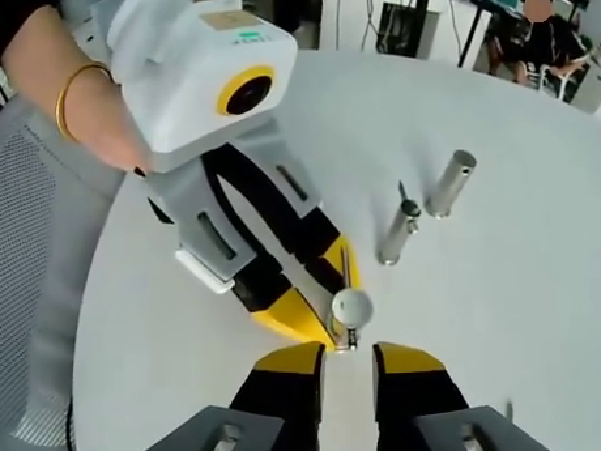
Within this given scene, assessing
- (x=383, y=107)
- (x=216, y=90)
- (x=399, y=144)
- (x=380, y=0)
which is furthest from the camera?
(x=380, y=0)

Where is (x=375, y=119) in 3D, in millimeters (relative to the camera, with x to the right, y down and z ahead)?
(87, -126, 302)

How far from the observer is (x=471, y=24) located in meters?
1.208

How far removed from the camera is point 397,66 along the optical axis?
0.396m

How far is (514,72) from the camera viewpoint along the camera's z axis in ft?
4.783

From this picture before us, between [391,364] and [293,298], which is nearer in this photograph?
[391,364]

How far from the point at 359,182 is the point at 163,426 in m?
0.262

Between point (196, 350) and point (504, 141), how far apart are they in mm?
422

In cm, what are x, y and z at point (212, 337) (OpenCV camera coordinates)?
(-6.3, 7.8, 17.6)

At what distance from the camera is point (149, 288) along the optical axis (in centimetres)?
19.6

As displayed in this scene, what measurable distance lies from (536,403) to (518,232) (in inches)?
6.62

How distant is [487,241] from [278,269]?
19.3 centimetres

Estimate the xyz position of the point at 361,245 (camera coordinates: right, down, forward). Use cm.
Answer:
(4.7, 1.5, 21.3)

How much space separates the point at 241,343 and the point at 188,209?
102mm

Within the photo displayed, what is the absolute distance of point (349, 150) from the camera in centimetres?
27.2

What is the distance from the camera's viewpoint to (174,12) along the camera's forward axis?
76 millimetres

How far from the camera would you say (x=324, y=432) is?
0.139 meters

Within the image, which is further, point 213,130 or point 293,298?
point 293,298

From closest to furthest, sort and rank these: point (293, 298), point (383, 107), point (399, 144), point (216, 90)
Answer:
point (216, 90) < point (293, 298) < point (399, 144) < point (383, 107)

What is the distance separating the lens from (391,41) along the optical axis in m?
1.951

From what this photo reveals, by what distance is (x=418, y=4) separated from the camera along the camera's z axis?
526 mm

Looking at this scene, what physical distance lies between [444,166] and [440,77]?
242 mm

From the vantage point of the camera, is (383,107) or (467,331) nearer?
(467,331)
